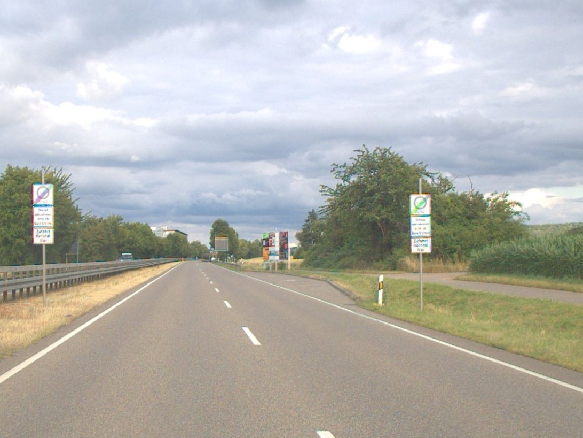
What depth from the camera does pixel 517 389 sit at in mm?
10510

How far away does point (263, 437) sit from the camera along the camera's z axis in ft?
24.5

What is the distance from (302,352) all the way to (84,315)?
9.63 metres

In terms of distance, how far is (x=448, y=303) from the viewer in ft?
99.4

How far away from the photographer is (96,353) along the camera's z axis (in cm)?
1360

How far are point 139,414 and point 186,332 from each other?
9.42m

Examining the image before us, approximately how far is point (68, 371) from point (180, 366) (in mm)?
1600

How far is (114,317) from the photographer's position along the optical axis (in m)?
21.6

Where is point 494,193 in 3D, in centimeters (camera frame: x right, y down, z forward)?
(1519, -176, 6601)

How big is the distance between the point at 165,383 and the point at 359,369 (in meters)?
3.00

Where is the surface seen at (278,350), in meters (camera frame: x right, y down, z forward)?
(-0.23, 2.12, 14.61)

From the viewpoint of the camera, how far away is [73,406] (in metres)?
8.76

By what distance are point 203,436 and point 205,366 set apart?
4.86 m

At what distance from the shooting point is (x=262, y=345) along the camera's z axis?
50.4ft

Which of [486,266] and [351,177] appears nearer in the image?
[486,266]

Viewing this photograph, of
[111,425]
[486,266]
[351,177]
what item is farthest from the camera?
[351,177]

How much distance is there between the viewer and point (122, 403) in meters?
8.97

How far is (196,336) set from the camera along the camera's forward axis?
17.2 meters

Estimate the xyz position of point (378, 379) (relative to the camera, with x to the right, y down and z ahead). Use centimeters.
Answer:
(112, 199, 1124)

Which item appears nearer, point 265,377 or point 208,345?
point 265,377

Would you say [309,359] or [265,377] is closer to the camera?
[265,377]

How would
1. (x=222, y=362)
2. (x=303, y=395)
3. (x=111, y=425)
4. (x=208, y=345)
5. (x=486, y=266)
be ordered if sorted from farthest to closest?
(x=486, y=266) > (x=208, y=345) > (x=222, y=362) > (x=303, y=395) > (x=111, y=425)

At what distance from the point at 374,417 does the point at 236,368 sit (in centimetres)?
395
